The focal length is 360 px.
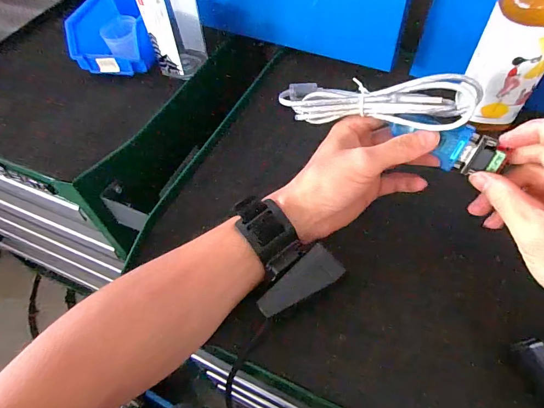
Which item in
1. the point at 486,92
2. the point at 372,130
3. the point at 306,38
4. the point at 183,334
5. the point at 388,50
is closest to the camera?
the point at 183,334

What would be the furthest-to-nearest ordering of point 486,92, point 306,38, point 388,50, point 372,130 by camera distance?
1. point 306,38
2. point 388,50
3. point 486,92
4. point 372,130

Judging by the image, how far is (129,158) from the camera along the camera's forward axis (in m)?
0.416

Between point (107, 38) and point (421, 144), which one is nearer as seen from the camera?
point (421, 144)

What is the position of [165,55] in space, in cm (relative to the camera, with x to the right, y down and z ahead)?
(-14.0, -19.6, 46.8)

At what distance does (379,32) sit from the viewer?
424 millimetres

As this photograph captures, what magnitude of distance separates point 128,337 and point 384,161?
0.728 ft

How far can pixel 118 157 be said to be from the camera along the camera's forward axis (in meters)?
0.404

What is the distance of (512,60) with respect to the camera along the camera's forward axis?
0.341 m

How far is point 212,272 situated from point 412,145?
0.580ft

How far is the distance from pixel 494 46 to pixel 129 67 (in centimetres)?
44.2

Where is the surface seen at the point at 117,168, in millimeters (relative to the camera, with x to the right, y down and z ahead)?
(-178, -41, 407)

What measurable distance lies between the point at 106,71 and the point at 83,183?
20.8 cm

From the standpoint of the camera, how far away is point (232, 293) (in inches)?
10.47

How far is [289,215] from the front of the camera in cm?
27.1

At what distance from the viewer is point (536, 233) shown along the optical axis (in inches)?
9.17

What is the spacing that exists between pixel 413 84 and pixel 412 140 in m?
0.043

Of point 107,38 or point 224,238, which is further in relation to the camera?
point 107,38

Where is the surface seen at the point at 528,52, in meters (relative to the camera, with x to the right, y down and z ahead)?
(0.239, -0.141, 0.330)

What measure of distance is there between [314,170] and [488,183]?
0.417 ft

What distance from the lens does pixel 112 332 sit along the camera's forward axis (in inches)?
9.24

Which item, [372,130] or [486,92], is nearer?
[372,130]

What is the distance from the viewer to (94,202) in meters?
0.406
